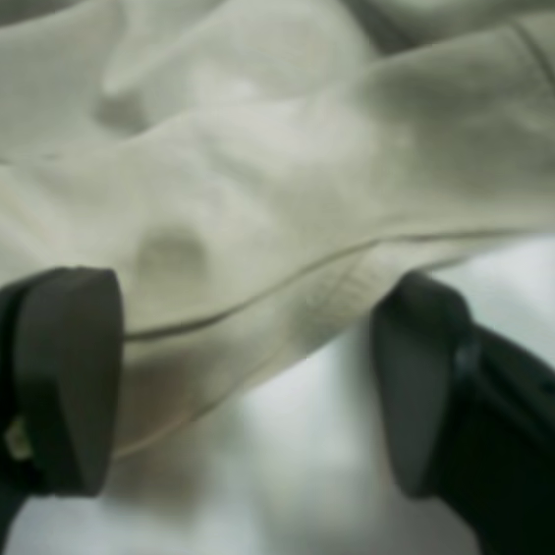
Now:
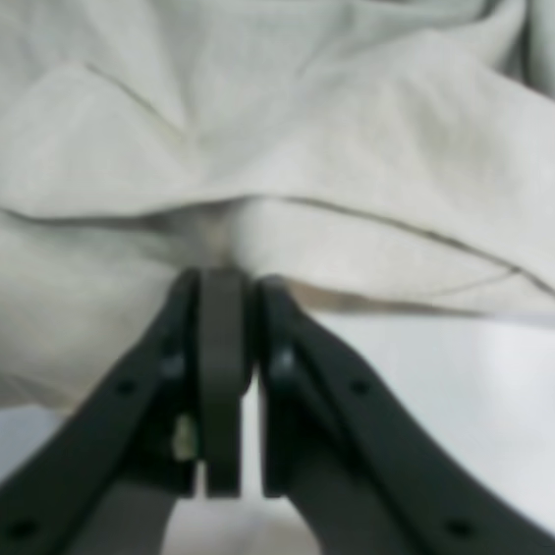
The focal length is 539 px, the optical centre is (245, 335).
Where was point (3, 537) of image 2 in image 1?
on the gripper
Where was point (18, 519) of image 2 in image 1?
on the gripper
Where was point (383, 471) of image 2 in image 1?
on the gripper
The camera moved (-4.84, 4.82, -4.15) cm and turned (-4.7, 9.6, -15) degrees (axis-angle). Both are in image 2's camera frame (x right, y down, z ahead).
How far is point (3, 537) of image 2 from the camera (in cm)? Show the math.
In image 1: it moves with the camera, so can't triangulate
Depth by eye ≈ 5.6 cm
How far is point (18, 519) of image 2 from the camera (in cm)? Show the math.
In image 1: it moves with the camera, so can't triangulate
Depth by eye ≈ 5.9 cm
